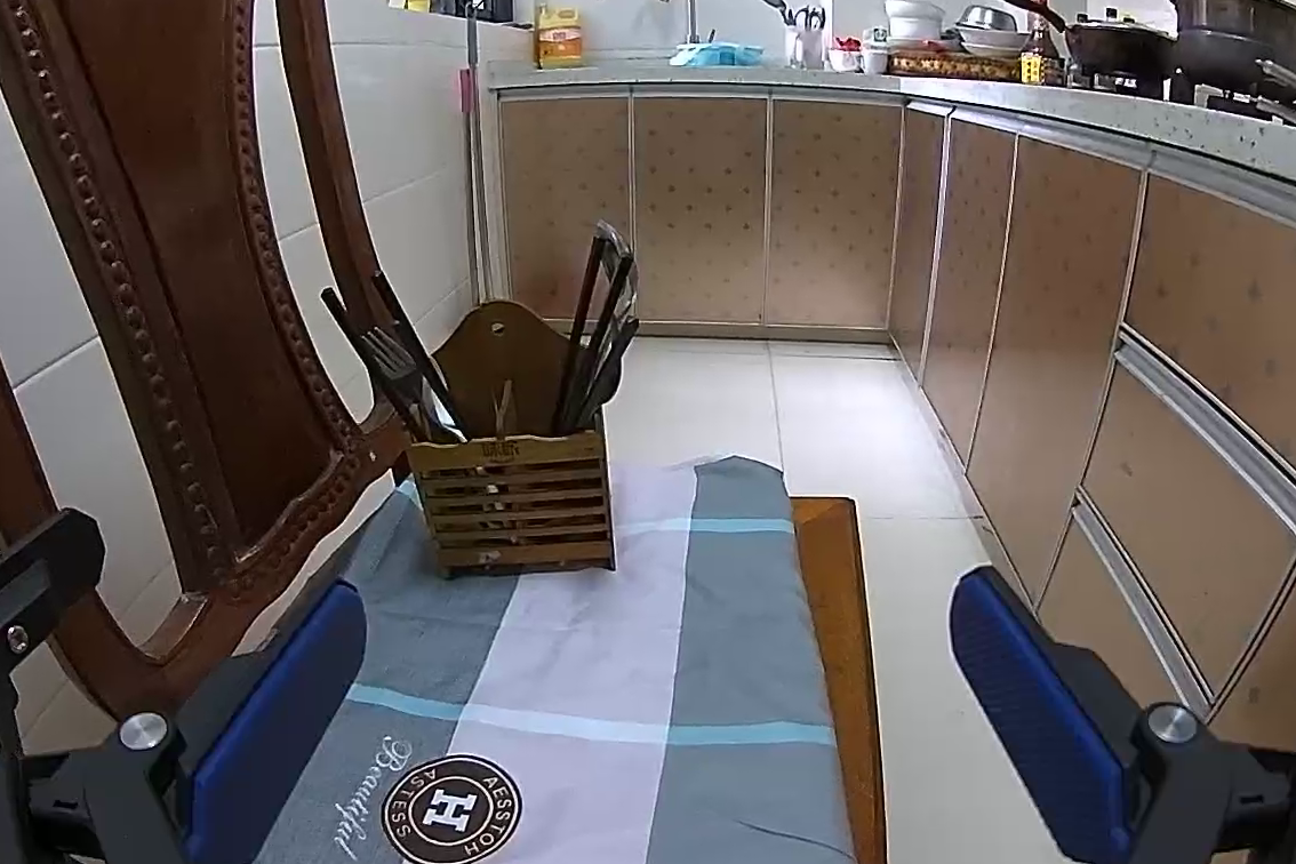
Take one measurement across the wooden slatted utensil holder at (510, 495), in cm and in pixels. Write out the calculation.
Real span: about 20.4 cm
Edge pixels: (497, 301), (515, 570)
Apparent span = sqrt((515 - 497)^2 + (570 - 301)^2) = 270 px
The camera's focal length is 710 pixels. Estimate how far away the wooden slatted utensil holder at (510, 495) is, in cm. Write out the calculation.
Distance from the camera = focal length * real span / apparent span = 710 * 20.4 / 270 = 53.6 cm
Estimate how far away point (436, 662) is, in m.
0.435
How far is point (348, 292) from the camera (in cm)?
55.4
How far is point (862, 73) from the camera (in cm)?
172.3
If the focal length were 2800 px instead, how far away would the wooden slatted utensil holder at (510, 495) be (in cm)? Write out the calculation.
Distance from the camera = focal length * real span / apparent span = 2800 * 20.4 / 270 = 211.6 cm
